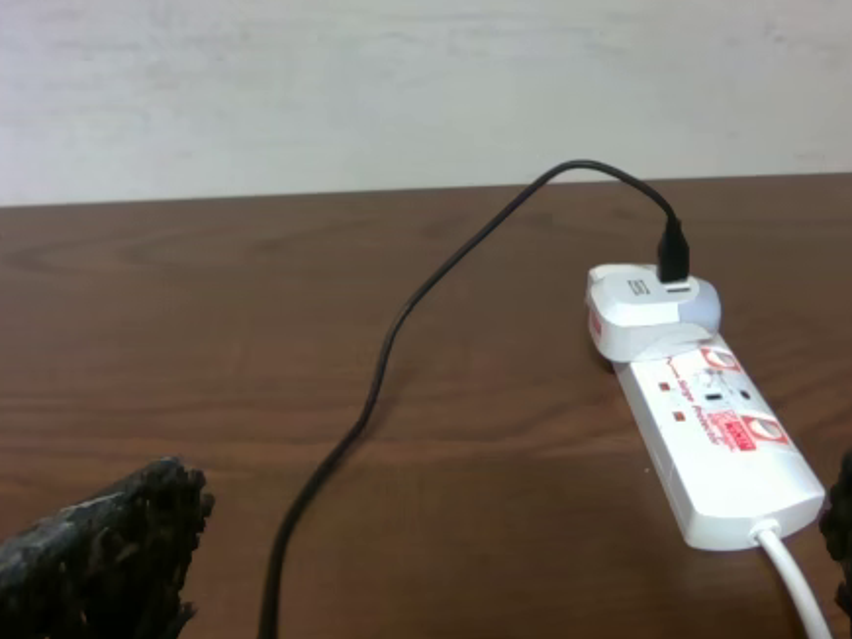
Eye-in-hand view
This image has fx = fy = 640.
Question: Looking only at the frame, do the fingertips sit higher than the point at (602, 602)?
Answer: Yes

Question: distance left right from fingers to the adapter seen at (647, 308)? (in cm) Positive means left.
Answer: -7.8

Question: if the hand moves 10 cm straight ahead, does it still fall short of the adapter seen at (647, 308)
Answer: Yes

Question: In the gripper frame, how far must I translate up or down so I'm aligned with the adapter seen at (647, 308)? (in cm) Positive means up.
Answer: -8.3

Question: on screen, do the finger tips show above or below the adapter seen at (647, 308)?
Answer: Below

